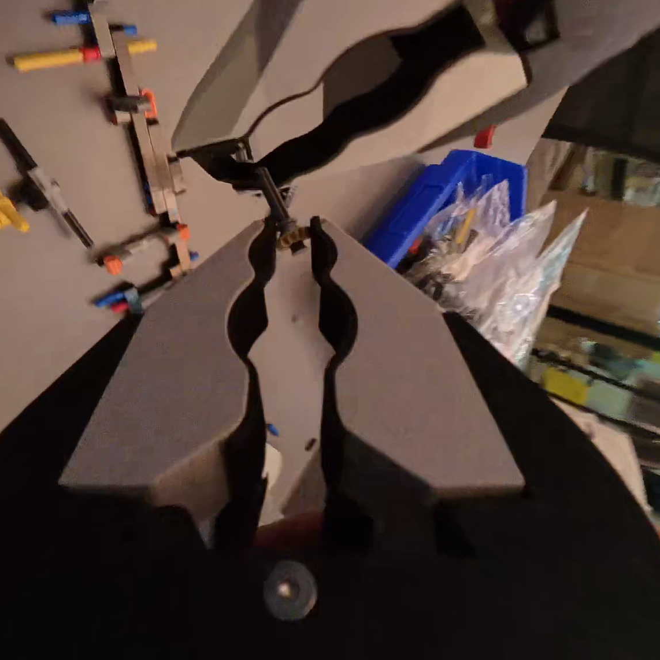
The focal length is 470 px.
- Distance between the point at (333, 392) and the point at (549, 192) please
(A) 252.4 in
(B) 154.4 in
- B
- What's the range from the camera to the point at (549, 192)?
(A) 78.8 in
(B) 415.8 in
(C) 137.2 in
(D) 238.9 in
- C
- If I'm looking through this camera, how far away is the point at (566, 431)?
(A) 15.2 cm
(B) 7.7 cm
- B
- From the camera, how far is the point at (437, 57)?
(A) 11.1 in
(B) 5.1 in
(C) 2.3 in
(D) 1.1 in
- B
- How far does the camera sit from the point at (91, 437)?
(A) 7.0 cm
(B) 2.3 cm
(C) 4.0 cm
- A
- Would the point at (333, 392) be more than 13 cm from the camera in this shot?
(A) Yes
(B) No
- B
